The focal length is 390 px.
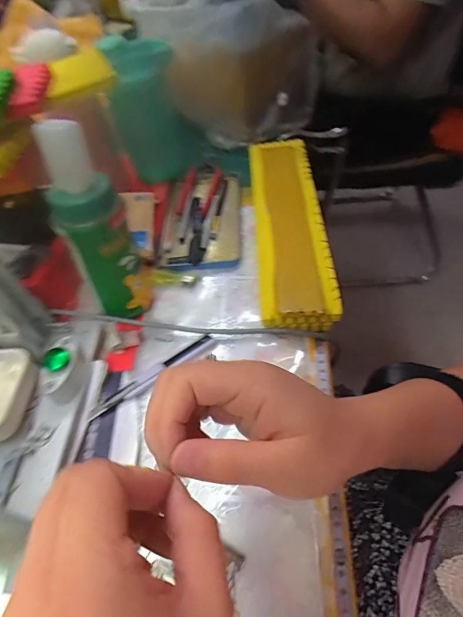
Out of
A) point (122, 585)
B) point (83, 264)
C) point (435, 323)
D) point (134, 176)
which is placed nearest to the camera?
point (122, 585)

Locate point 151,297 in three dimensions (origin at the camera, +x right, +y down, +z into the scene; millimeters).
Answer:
(-91, -12, 438)

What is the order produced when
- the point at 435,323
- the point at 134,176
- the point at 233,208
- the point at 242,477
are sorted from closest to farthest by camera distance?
the point at 242,477 < the point at 233,208 < the point at 134,176 < the point at 435,323

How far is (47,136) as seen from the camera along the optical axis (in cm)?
30.1

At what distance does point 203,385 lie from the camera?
184 millimetres

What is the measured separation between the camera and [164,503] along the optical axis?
0.162 m

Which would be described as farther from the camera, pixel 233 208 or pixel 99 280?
pixel 233 208

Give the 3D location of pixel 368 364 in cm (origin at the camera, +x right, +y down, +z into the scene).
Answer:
(44.0, 18.0, 124.0)

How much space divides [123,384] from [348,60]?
680 mm

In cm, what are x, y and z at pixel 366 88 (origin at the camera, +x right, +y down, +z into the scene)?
(28.4, -46.1, 80.9)

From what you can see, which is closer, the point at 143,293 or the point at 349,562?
the point at 349,562

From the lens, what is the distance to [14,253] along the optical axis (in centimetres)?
39.6

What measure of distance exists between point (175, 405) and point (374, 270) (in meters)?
1.144

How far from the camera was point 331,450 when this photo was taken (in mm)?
195

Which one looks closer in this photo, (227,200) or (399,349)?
(227,200)

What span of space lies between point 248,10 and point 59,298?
0.407 meters

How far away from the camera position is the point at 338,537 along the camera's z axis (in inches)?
10.97

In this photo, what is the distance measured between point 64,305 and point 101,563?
363 millimetres

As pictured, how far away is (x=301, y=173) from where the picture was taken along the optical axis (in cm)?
50.6

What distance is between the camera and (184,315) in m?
0.427

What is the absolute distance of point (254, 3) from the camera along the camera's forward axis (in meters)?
0.445

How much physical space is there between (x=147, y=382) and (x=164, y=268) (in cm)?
15.0

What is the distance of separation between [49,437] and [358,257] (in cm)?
106.1
